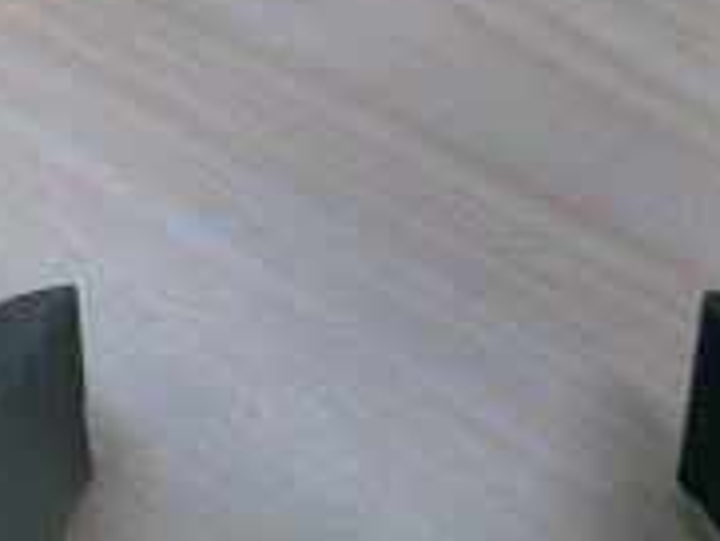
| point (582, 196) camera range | 129 mm |
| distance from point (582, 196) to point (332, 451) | 54 mm |
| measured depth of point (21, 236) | 118 mm |
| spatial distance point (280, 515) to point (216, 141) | 56 mm |
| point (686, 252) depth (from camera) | 126 mm |
